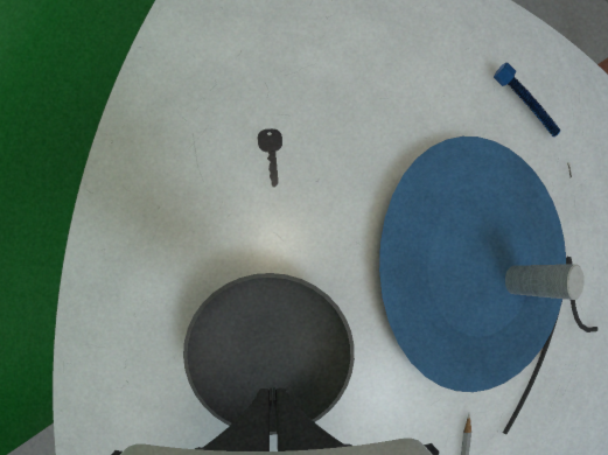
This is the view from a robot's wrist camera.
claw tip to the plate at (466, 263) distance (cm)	21.6
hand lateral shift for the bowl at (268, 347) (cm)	0.2 to the left
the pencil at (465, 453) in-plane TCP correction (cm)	20.2 to the right, 13.5 down
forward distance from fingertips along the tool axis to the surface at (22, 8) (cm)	3.4
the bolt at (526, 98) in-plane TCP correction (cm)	29.7 to the right, 24.8 up
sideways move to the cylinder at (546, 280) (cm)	22.7 to the right
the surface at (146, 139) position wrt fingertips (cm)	11.2 to the left, 17.4 up, 11.3 forward
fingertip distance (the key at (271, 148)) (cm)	19.1
